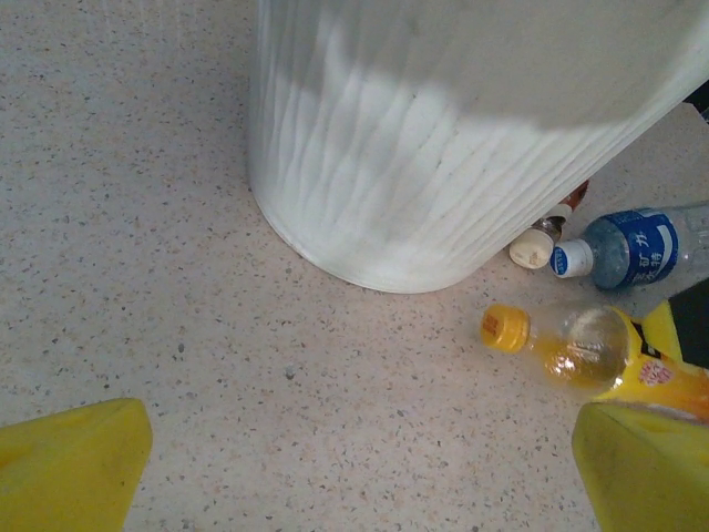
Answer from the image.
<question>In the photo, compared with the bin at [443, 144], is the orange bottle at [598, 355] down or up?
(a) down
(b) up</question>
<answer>a</answer>
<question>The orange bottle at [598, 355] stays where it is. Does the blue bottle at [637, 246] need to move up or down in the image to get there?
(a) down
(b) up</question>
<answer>a</answer>
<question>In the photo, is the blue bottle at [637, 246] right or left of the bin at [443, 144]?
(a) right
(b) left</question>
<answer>a</answer>
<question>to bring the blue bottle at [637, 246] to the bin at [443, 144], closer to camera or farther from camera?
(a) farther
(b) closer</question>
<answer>b</answer>
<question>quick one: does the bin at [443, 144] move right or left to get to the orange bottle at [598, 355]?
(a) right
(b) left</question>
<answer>a</answer>
